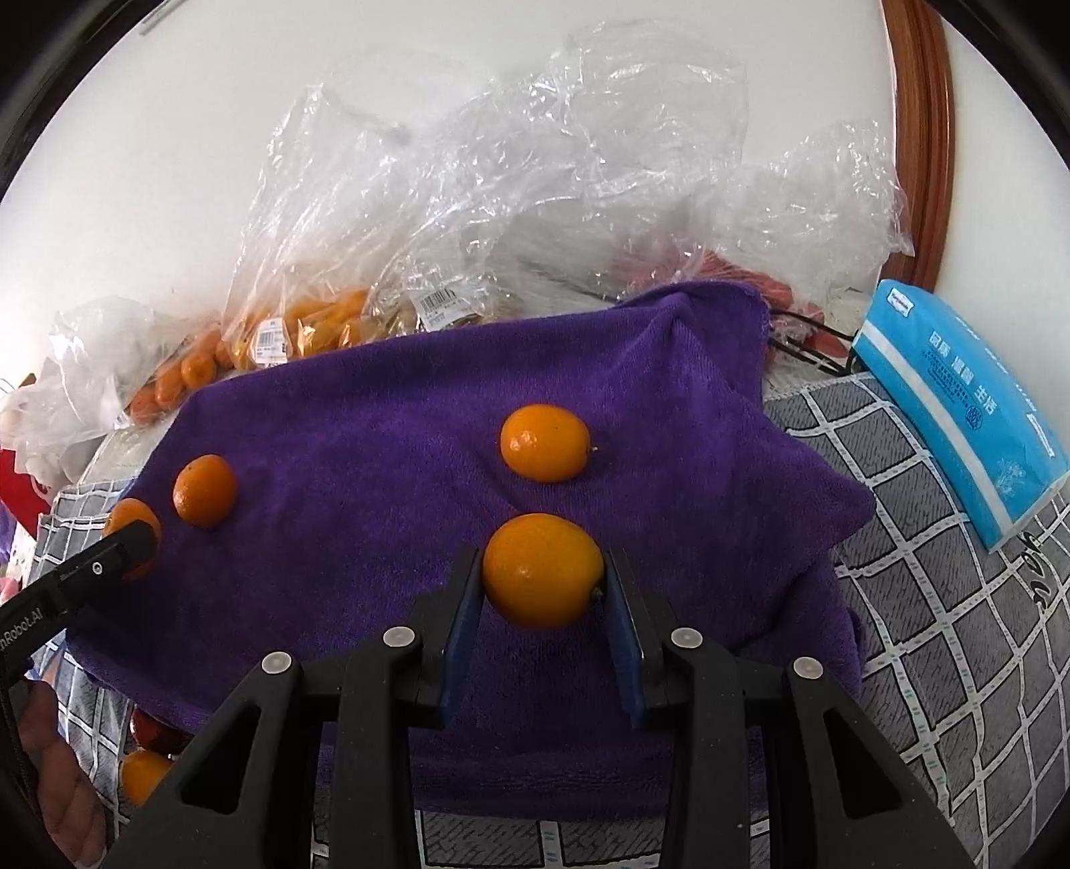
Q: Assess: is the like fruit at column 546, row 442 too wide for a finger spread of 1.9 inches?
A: No
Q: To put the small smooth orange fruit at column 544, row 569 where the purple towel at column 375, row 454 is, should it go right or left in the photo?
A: left
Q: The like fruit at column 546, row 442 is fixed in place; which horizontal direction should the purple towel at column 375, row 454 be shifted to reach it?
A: right
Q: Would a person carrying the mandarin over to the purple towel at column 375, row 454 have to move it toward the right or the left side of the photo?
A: right
